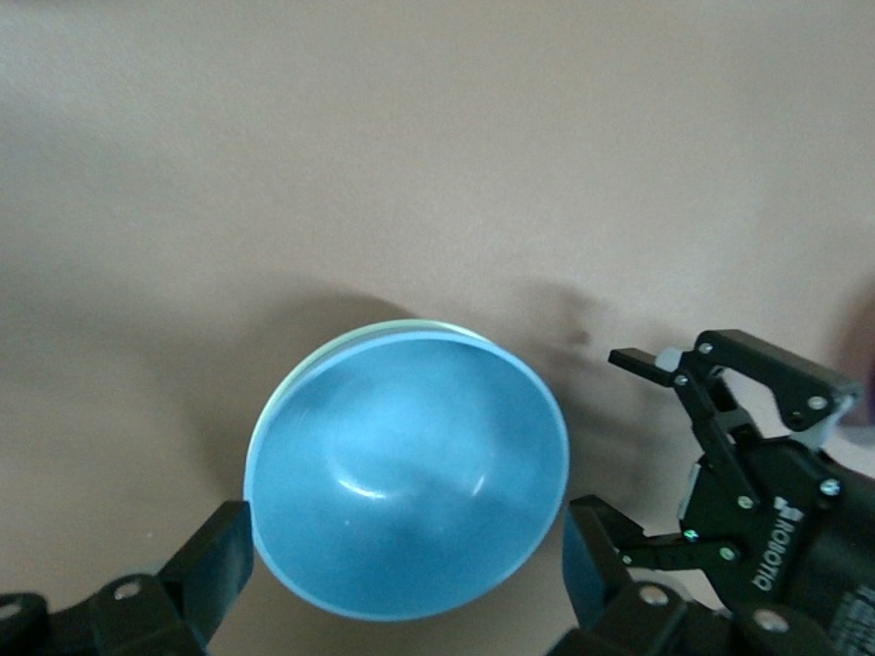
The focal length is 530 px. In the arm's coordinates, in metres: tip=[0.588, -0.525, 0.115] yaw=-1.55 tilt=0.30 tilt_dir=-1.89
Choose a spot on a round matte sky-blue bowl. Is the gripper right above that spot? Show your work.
Round matte sky-blue bowl: at (410, 477)
Spot straight below the gripper: (363, 427)
Error right in the image ≈ 0.022 m
Error up in the image ≈ -0.028 m
Image right, in the arm's axes = (cos(yaw), sin(yaw)) = (cos(-1.55), sin(-1.55)) = (0.021, -1.000)
Image up, in the arm's axes = (-sin(yaw), cos(yaw)) = (1.000, 0.021)
Move = error right × image right + error up × image up = 0.022 × (0.021, -1.000) + (-0.028) × (1.000, 0.021) = (-0.028, -0.023) m
Goal = tip + move = (0.588, -0.525) + (-0.028, -0.023) = (0.560, -0.548) m
Length of the move = √((-0.028)² + (-0.023)²) = 0.036 m
Lined up (within 0.02 m)? 0.036 ≥ 0.02, so no
